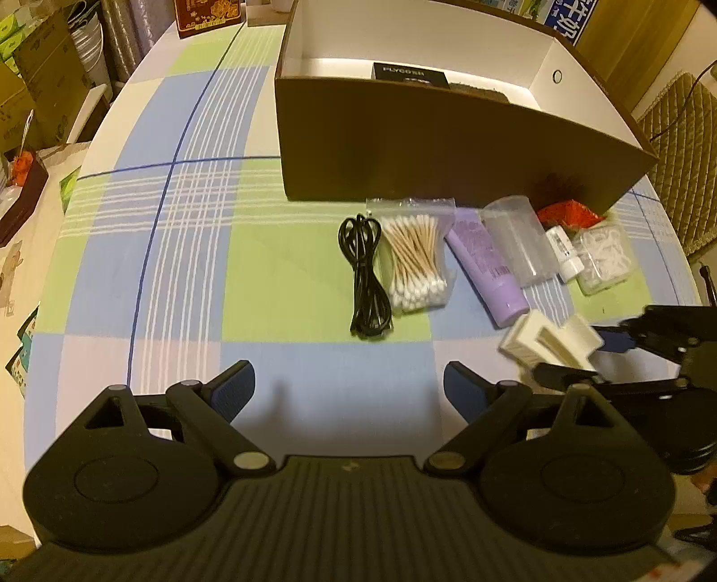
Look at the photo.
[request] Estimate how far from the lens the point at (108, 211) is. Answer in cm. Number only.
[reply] 24.4
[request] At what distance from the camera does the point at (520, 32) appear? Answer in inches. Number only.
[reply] 11.5
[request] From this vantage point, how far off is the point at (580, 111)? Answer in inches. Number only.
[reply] 11.4
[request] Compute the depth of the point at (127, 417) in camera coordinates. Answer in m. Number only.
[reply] 0.067
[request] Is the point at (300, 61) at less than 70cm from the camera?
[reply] Yes
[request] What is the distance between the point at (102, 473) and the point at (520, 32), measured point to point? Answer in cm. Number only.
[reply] 51.3
